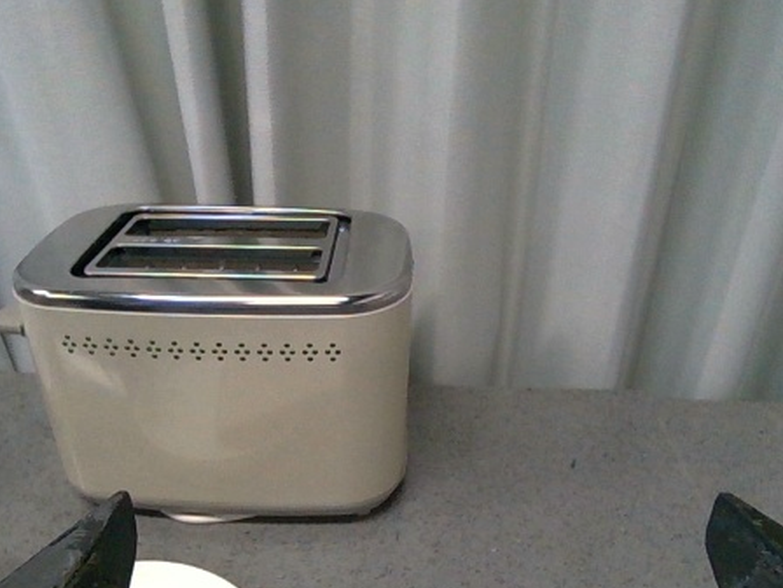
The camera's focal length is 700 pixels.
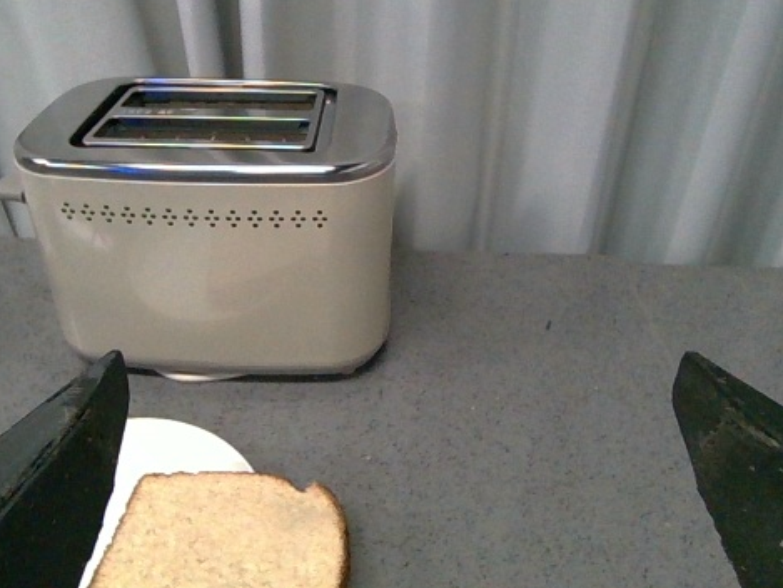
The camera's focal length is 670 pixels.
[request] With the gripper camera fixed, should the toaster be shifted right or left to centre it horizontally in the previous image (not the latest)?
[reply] right
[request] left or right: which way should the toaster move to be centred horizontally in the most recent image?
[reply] right
